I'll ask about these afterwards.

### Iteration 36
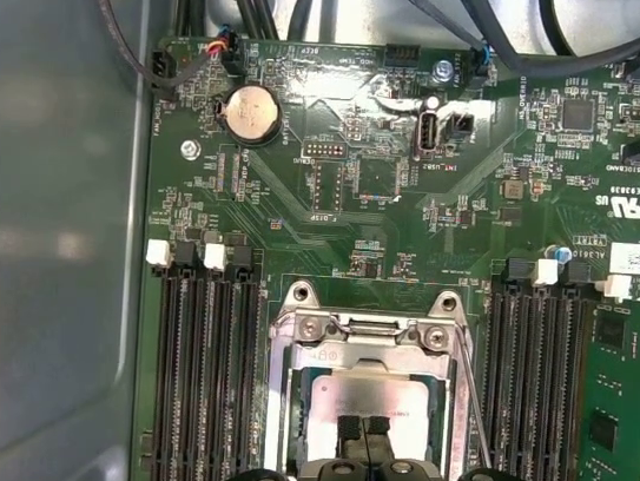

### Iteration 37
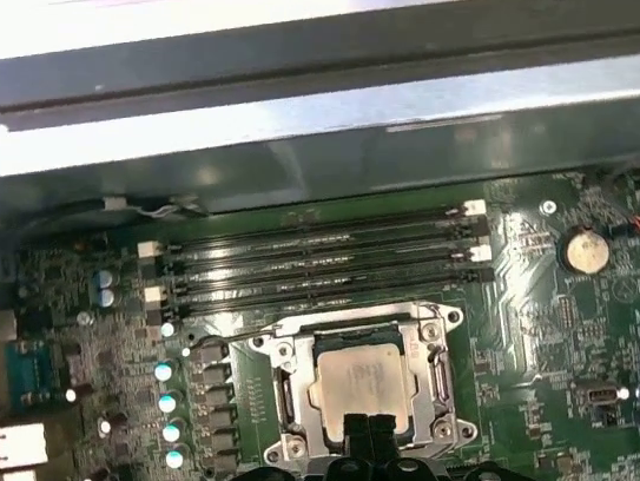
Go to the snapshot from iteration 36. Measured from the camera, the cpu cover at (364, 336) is 17.0 centimetres away.
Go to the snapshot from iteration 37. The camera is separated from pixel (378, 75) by 7.6 centimetres.
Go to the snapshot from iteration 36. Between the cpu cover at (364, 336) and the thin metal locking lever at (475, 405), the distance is 5.0 centimetres.
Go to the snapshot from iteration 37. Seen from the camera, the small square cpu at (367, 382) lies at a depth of 21.3 centimetres.
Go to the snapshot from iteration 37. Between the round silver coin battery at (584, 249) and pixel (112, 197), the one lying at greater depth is the round silver coin battery at (584, 249).
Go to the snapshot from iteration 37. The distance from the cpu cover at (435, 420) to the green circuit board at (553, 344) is 6.8 centimetres.
